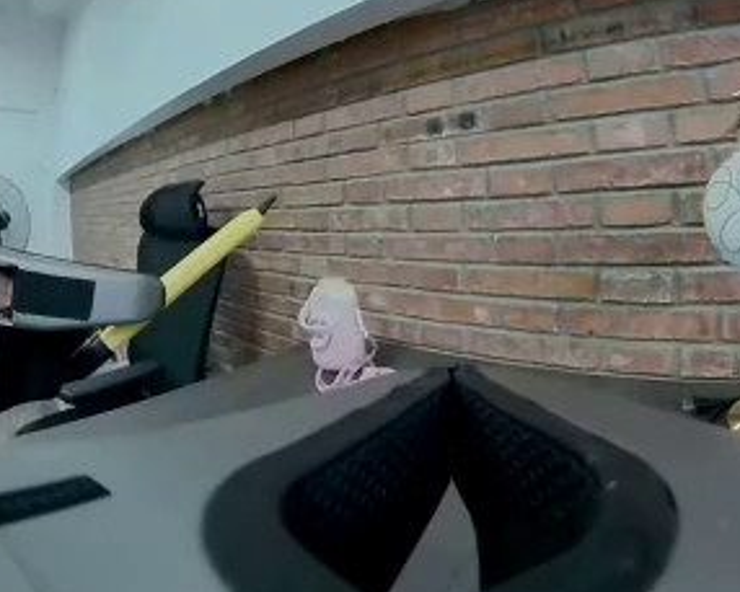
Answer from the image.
[INFO] the surface at (578, 262) distance from lens (centimeters): 55
[INFO] depth reading for the surface at (200, 306) (centimeters): 110
[INFO] the surface at (676, 166) depth (centimeters): 41
[INFO] depth at the surface at (666, 200) (centimeters): 44
[INFO] range to the surface at (661, 102) (centimeters): 40
